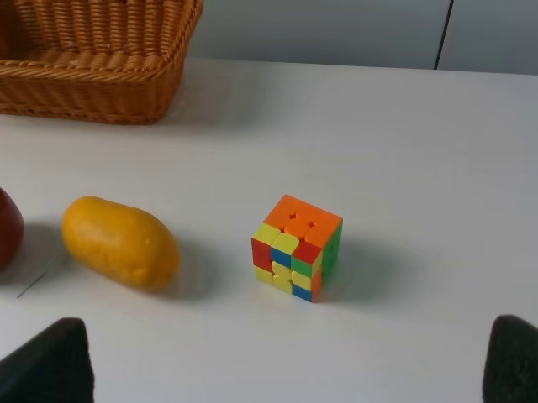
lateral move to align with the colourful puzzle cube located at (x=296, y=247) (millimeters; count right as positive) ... 24
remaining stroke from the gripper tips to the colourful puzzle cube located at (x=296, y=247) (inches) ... 9.5
